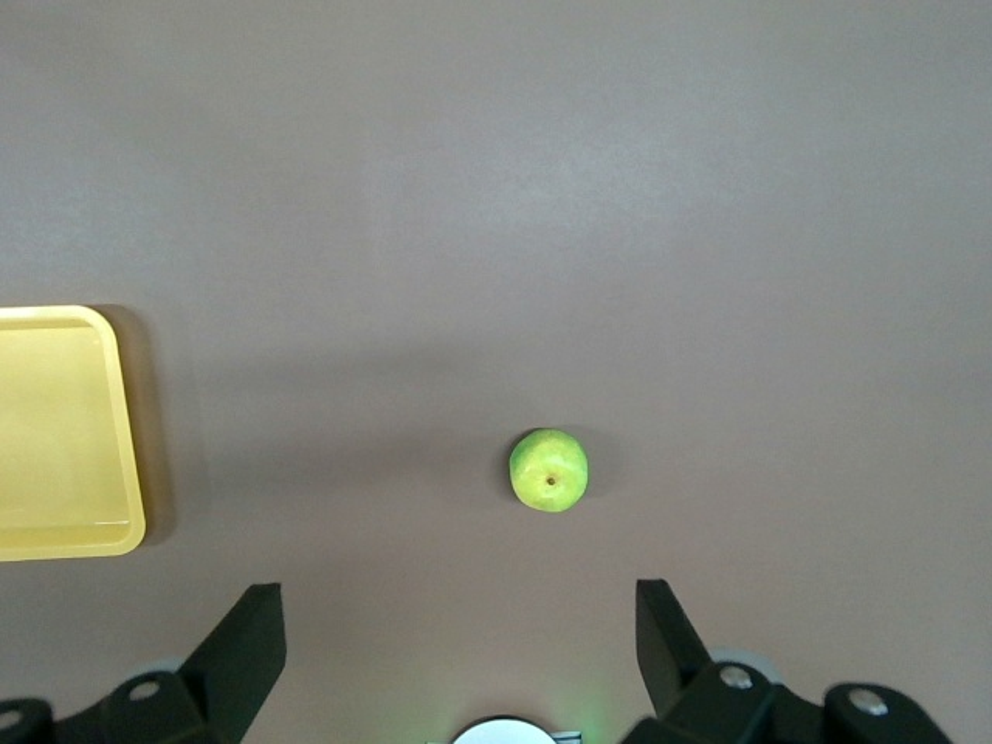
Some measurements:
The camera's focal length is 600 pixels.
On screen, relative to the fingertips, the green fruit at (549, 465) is higher.
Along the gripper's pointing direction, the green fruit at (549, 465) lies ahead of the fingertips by 42 centimetres.
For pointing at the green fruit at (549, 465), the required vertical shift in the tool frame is down.
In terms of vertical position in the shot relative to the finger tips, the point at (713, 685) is further down.
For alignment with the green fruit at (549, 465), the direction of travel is right.
